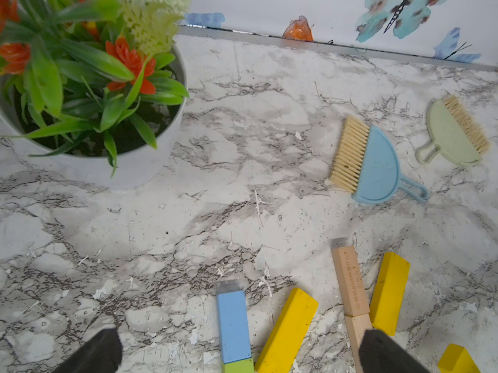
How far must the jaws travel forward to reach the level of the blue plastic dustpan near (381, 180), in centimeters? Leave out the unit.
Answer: 27.5
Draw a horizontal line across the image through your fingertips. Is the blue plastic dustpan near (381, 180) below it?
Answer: no
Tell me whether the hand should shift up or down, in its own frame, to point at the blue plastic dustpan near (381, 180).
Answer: down
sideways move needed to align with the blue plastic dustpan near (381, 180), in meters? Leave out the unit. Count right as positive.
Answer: 0.208
